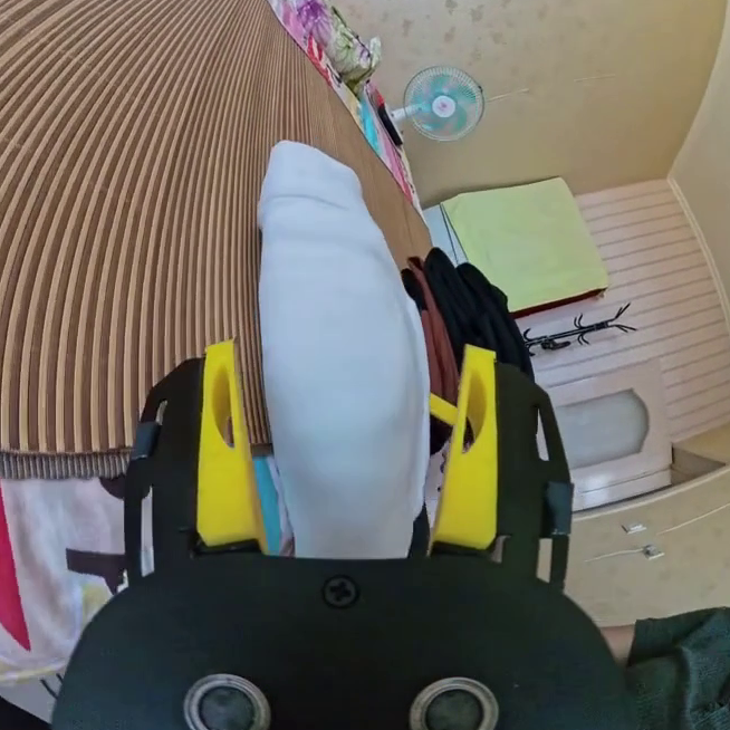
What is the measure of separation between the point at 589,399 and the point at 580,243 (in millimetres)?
1128

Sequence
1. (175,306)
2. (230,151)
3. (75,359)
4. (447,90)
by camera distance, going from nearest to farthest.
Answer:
(75,359), (175,306), (230,151), (447,90)

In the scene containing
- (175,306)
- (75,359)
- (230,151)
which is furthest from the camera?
(230,151)

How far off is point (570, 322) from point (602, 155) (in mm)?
1285

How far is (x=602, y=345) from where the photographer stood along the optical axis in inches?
77.50

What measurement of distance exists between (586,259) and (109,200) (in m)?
2.491

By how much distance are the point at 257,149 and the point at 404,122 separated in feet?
4.313

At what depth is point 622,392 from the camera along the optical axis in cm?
191.0

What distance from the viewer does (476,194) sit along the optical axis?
77.29 inches

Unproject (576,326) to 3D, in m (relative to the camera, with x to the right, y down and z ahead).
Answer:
(1.562, -0.264, 2.009)

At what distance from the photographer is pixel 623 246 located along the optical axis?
1.877 meters

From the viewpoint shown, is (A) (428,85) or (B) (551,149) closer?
(A) (428,85)

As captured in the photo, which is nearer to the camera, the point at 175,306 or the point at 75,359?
the point at 75,359

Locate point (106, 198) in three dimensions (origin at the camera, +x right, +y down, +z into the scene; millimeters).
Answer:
(-148, -94, 127)

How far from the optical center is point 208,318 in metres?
0.194

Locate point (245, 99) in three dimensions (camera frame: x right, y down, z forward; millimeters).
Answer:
(-137, -303, 265)

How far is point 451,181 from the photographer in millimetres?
1870

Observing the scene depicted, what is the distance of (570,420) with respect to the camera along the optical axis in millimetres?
2042

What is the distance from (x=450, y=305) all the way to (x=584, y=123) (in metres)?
2.006

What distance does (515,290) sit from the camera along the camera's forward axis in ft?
6.341

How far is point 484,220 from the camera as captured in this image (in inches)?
77.08

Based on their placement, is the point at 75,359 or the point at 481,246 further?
the point at 481,246

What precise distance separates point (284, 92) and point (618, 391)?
8.665 ft
